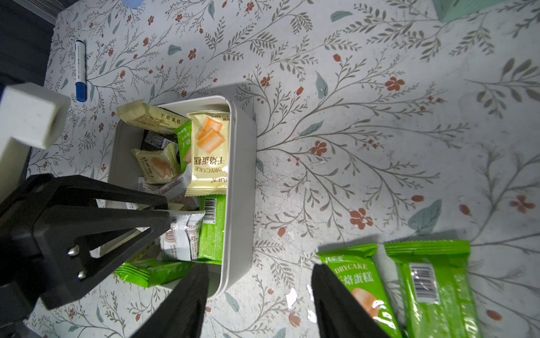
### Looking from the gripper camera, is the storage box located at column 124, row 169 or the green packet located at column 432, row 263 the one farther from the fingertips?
The storage box.

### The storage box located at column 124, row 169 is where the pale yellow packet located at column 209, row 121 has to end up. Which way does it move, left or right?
Left.

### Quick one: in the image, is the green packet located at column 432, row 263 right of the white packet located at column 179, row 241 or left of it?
Right.

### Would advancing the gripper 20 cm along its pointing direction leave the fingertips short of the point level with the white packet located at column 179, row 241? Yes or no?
No.

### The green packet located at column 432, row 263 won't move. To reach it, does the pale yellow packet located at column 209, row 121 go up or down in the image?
Down.

